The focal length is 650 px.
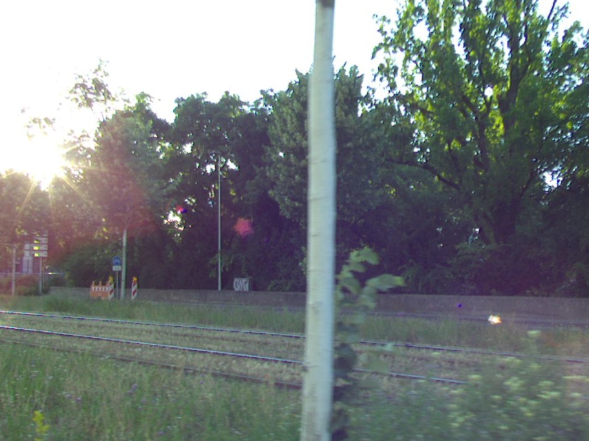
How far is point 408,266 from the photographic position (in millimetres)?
29593

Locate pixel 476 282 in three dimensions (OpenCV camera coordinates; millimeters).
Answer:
(7869, 2600, 27457)

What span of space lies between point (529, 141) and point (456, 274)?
6.32 meters

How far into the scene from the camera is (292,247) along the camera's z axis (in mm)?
35043

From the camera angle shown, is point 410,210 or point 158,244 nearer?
point 410,210

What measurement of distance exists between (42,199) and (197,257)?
10.6 m

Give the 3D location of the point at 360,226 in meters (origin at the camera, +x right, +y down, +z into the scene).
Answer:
(3.46, 0.35, 33.48)

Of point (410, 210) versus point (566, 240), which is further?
point (410, 210)

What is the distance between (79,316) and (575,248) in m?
18.8

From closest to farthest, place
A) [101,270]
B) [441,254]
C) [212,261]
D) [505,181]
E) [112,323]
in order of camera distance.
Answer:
[112,323], [505,181], [441,254], [212,261], [101,270]

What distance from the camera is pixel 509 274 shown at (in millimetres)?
26397

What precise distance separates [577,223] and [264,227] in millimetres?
16328

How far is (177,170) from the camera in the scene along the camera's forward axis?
1644 inches

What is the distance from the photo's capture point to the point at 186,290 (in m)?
42.4

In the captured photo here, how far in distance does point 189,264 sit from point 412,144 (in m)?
18.2

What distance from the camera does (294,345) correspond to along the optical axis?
11.9m

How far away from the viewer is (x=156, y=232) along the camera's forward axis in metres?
41.1

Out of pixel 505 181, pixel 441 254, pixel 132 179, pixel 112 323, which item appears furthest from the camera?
pixel 441 254

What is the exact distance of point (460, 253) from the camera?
27436mm

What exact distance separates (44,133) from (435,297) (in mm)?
45519

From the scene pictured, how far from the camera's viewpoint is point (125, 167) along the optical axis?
80.0 ft

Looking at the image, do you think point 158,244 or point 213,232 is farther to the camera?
point 158,244

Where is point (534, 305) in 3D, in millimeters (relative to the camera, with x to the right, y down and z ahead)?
(9234, 3186, 24387)
